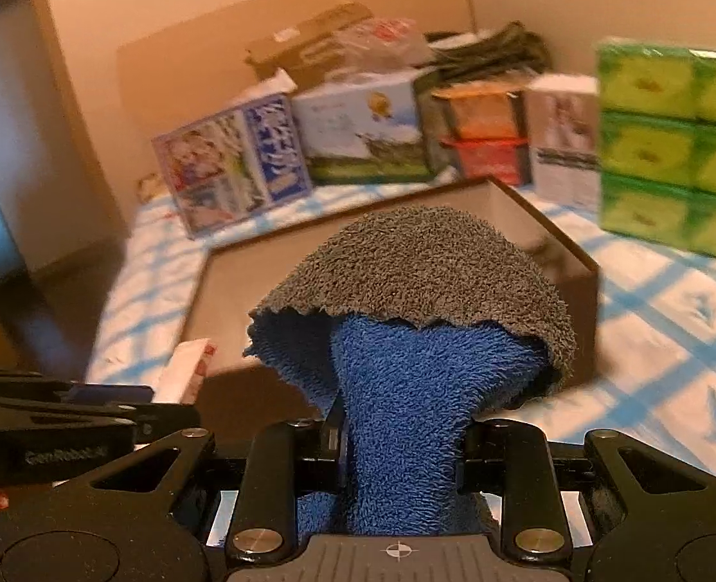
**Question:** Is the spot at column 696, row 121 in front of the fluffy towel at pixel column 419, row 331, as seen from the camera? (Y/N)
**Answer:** N

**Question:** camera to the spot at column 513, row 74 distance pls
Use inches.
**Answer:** about 49.7 in

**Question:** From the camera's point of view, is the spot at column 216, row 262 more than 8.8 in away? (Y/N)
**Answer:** Y

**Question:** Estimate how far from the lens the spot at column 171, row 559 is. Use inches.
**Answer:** about 2.0 in

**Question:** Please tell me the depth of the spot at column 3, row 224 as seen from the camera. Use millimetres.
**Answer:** about 2492 mm

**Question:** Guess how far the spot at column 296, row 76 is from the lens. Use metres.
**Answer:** about 1.341 m

